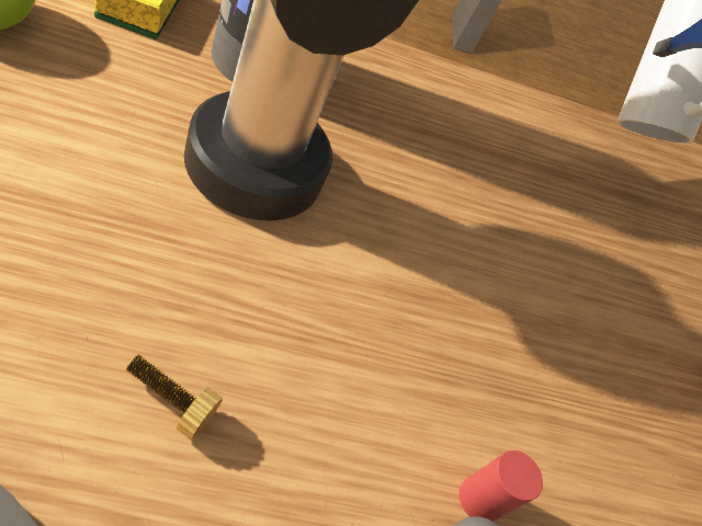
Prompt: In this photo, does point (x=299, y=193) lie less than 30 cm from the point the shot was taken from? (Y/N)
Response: N

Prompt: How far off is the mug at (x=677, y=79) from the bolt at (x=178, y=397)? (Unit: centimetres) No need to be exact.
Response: 50

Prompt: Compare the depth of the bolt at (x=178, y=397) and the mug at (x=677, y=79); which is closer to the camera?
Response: bolt

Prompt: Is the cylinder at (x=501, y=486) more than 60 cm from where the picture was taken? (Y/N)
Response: N

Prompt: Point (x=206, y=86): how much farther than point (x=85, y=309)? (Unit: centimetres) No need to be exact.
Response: 15

